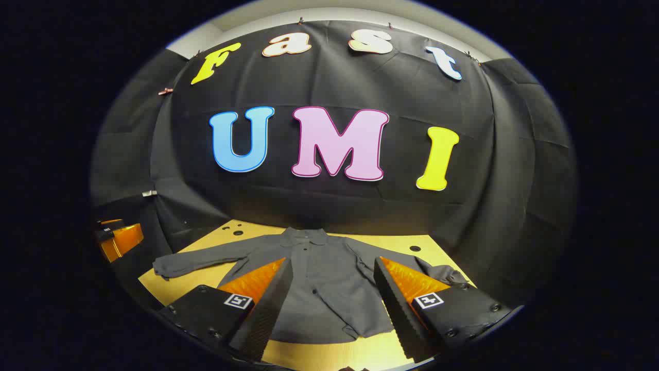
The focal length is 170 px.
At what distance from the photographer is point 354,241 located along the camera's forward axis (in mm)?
709

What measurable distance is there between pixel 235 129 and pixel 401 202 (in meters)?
0.829

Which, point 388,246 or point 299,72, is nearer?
point 299,72

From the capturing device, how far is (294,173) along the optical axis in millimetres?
672

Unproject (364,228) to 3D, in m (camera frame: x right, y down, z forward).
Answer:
(0.165, 0.212, 0.763)

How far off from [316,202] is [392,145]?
1.395ft

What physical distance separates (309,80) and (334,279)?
825 mm

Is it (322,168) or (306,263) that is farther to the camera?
(322,168)

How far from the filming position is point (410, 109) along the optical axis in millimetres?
550

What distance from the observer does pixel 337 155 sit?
627 millimetres

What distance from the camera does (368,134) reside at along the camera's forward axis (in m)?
0.592

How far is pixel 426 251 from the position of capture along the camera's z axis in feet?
1.971

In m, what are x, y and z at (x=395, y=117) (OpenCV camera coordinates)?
(0.259, -0.327, 0.569)

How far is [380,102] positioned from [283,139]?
427 millimetres

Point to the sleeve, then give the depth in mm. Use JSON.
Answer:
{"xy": [206, 259], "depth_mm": 437}

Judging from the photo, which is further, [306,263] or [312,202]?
[312,202]

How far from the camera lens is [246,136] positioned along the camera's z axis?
0.607m

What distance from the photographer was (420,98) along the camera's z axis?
1.727ft
